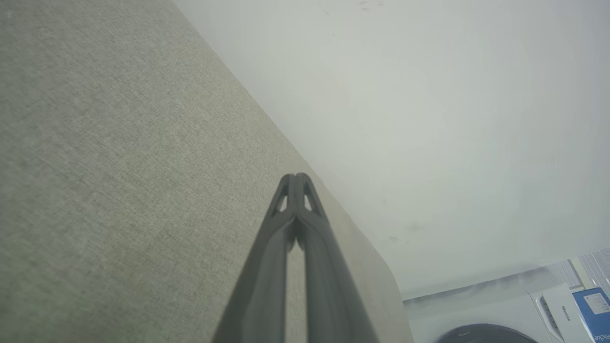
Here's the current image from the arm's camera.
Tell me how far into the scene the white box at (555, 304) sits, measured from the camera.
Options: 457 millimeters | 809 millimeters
809 millimeters
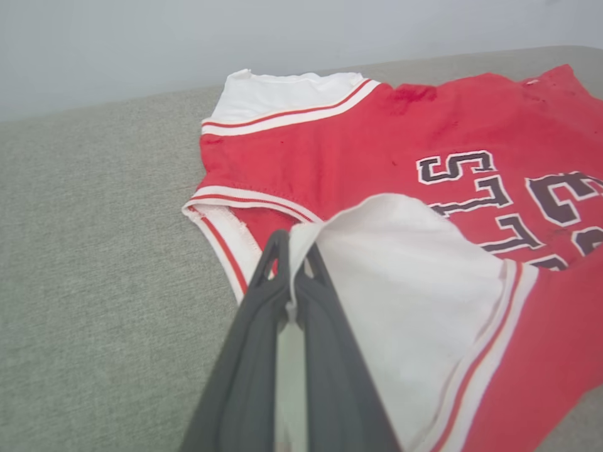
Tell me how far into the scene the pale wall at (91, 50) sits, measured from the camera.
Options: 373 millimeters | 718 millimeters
373 millimeters
